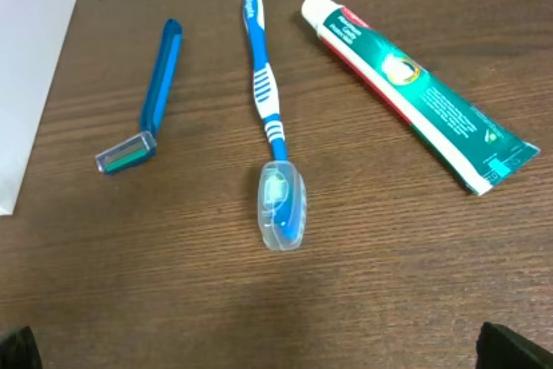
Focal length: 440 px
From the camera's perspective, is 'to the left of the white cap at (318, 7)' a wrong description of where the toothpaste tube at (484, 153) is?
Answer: Yes
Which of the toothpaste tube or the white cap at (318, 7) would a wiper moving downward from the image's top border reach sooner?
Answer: The white cap
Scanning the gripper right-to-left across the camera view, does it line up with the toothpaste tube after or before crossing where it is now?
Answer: Before
